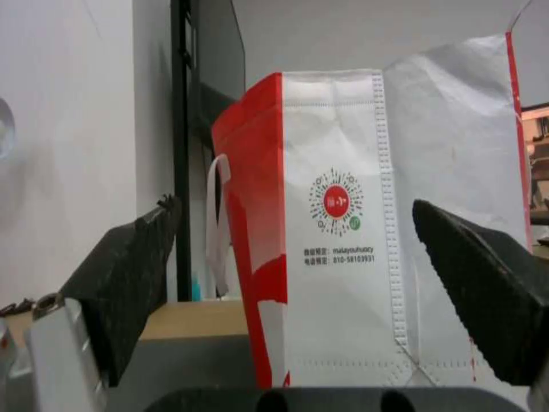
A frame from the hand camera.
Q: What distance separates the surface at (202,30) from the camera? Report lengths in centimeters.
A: 82.4 centimeters
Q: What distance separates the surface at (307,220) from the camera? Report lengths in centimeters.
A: 24.1 centimeters
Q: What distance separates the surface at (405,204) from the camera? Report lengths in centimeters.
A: 23.5 centimeters
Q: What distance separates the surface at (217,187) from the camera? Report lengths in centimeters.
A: 32.0 centimeters
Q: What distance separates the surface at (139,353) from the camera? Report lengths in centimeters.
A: 52.3 centimeters
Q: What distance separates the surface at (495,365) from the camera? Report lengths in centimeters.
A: 8.2 centimeters
